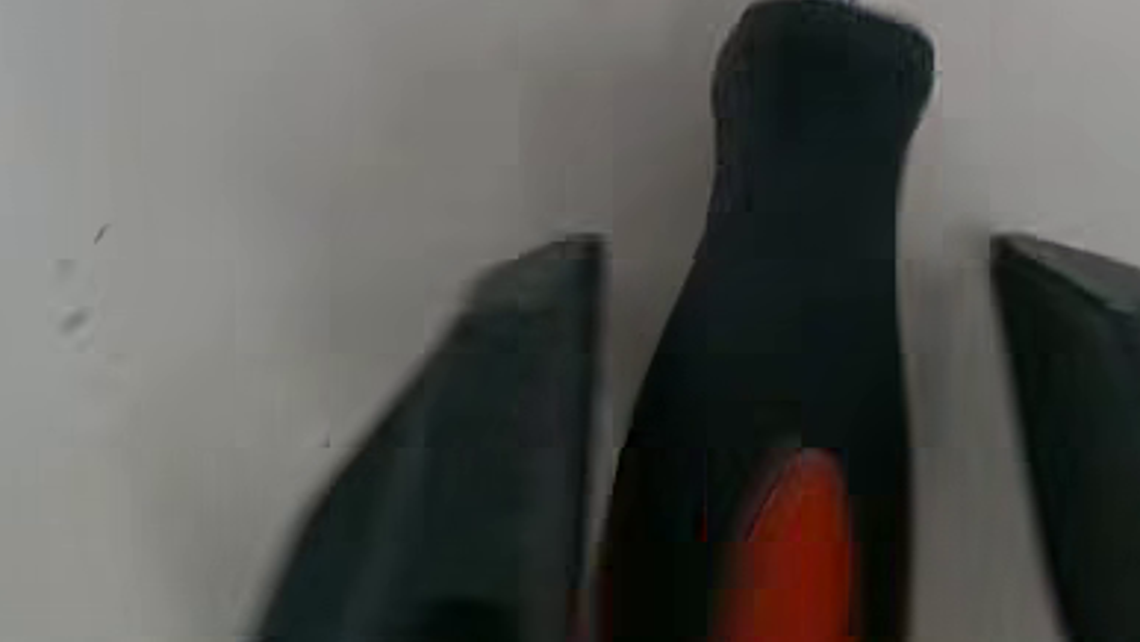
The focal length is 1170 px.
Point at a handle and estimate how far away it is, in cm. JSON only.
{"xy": [749, 622], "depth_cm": 8.1}
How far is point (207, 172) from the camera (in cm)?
10.6
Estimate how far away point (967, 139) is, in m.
0.106
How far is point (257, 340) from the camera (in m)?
0.101
